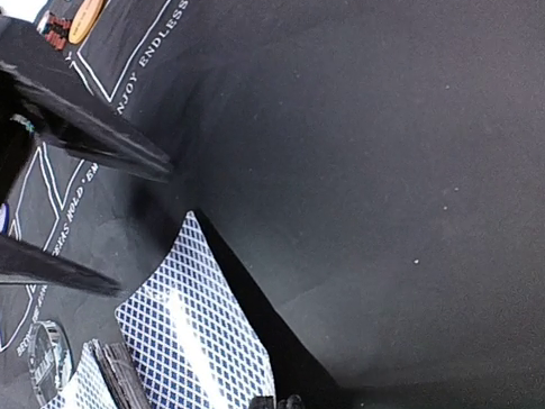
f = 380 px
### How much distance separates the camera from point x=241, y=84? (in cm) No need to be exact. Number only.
13

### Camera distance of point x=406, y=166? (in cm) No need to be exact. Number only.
9

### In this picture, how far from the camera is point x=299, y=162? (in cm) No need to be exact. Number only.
11

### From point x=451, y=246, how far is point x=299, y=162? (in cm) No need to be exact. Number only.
5

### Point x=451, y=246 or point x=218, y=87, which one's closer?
point x=451, y=246

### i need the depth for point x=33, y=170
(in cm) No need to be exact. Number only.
27

